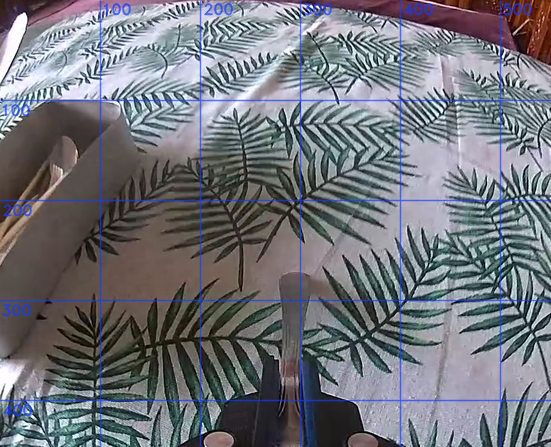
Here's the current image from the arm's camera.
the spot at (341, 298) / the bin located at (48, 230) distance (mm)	192
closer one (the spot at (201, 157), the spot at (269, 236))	spot at (269, 236)
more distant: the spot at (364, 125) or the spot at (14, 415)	spot at (364, 125)
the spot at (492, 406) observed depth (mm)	165
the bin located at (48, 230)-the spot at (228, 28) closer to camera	bin located at (48, 230)
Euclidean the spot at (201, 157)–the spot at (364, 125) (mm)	143
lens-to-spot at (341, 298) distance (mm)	215
